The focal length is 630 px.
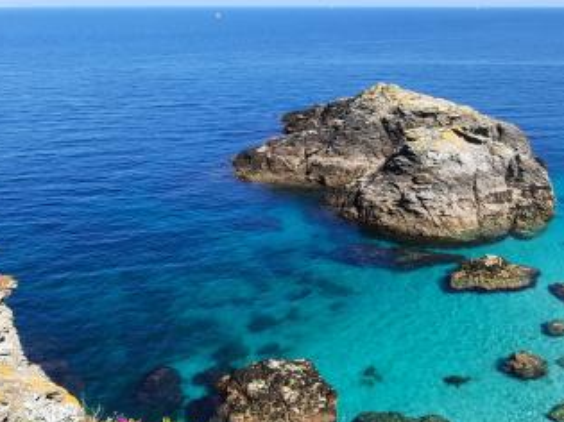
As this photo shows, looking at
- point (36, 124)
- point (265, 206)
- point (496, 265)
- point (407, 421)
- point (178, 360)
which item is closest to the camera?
point (407, 421)

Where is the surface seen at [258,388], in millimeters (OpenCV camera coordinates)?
(-944, 7640, 27090)

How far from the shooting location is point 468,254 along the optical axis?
41.5m

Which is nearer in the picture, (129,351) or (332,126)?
(129,351)

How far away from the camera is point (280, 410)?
2618cm

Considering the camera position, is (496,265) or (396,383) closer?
(396,383)

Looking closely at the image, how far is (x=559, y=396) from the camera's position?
26.3 metres

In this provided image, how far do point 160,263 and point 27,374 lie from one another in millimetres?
19870

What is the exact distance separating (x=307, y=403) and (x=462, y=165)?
25.6 m

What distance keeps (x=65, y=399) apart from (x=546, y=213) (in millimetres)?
38169

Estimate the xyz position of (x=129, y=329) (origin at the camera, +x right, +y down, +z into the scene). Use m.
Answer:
(-7.78, 6.25, 34.13)

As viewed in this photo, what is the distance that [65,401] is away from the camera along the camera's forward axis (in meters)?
19.4

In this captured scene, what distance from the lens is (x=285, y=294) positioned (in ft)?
124

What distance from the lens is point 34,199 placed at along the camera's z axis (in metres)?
54.3

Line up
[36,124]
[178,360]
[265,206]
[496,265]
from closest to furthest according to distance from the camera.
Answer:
[178,360] → [496,265] → [265,206] → [36,124]

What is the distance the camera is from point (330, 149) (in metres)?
58.0

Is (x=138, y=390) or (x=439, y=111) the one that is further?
(x=439, y=111)

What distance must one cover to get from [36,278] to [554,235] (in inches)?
1364

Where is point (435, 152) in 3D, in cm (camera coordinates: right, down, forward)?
(1144, -433, 4594)

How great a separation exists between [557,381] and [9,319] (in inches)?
979

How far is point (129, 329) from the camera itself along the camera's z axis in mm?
34127

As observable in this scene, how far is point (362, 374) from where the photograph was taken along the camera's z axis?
29.5 m

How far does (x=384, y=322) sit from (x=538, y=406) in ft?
33.0
